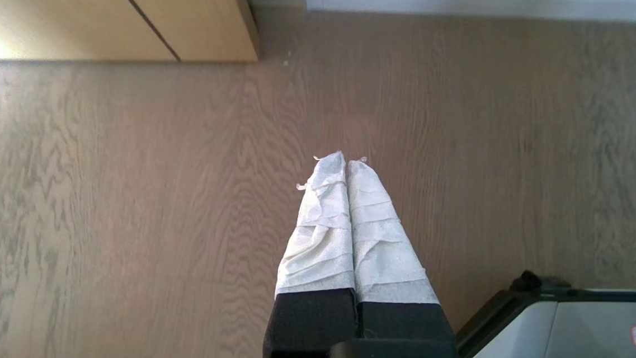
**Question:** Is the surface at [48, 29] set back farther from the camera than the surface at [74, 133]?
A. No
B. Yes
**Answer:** A

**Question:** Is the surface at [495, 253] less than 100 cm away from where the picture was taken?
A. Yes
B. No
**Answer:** A

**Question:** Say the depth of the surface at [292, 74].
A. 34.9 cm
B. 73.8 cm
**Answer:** B

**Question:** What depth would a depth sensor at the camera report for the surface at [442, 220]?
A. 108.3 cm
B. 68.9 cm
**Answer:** B

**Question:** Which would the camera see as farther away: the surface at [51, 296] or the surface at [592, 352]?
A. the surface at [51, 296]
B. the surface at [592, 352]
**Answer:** A

